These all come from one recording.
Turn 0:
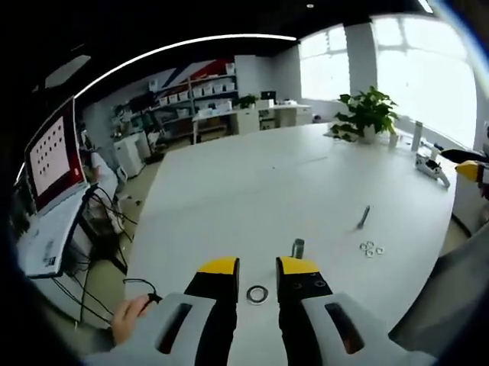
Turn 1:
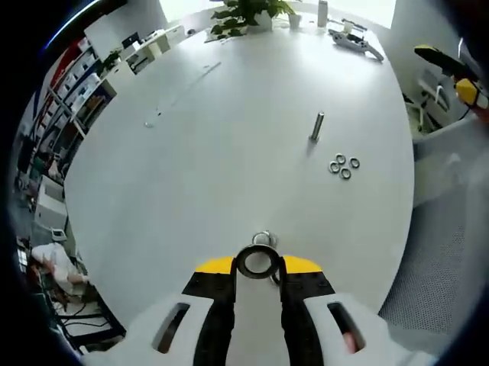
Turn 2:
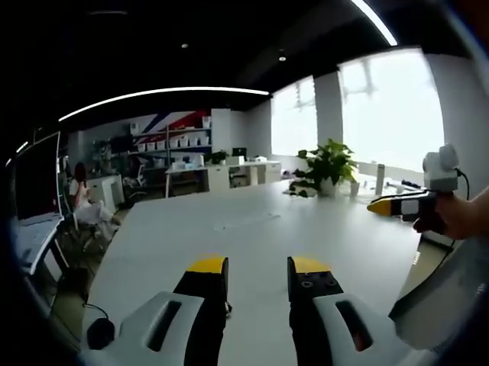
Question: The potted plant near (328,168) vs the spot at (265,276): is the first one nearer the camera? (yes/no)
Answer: no

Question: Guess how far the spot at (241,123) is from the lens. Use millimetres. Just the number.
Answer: 6267

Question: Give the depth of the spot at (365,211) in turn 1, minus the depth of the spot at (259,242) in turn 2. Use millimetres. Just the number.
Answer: -315

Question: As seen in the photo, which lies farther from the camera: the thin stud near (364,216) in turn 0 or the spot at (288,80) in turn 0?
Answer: spot at (288,80) in turn 0

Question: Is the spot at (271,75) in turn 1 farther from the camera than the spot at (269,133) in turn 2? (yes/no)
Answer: no

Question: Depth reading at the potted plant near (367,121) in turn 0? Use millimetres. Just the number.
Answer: 712

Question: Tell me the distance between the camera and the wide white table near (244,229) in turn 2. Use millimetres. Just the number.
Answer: 609

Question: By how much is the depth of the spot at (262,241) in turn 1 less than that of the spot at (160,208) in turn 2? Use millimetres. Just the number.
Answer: 701

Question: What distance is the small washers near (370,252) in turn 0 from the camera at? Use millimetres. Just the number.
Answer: 253

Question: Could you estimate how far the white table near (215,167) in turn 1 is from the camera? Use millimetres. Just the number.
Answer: 258

